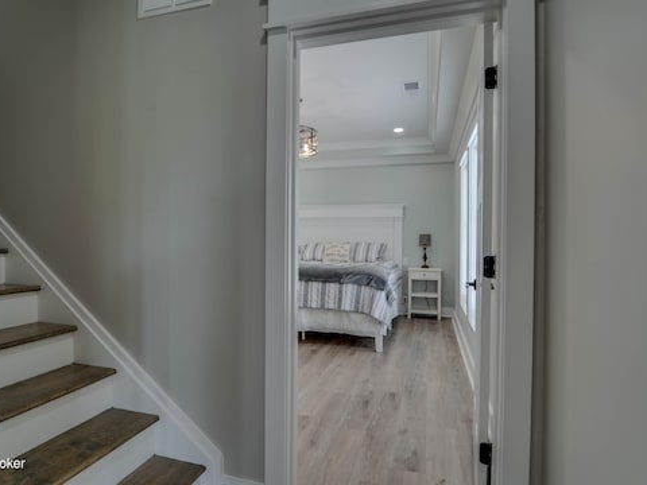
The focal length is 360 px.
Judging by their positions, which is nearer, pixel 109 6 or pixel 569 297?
pixel 569 297

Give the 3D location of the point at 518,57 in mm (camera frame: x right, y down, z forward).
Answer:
(672, -639, 1236)

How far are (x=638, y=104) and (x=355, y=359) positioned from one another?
3.17m

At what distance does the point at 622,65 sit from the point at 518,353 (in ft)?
2.95

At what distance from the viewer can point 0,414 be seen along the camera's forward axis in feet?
4.10

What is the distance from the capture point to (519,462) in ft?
4.05

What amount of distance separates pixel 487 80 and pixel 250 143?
0.98 meters

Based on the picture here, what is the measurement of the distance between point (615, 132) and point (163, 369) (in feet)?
6.07

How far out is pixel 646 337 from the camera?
27.1 inches

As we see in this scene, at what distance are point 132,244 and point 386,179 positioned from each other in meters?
4.66

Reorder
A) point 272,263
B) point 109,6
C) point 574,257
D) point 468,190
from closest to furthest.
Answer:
point 574,257 → point 272,263 → point 109,6 → point 468,190

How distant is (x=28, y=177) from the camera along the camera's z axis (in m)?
1.87

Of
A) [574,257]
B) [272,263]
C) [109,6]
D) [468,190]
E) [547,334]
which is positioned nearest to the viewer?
[574,257]

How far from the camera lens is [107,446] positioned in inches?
55.0

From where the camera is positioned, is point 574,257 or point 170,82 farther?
point 170,82

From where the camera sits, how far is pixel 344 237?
605cm

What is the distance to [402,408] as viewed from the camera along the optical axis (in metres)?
2.50

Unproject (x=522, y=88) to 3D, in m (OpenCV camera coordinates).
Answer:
(0.69, -0.53, 1.24)

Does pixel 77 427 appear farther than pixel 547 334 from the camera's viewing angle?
Yes

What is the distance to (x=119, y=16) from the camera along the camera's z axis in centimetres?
174

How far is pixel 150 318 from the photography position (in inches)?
66.7

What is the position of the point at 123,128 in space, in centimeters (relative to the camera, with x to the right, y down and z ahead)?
(-94, -54, 172)

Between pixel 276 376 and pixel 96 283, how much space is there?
3.37 ft
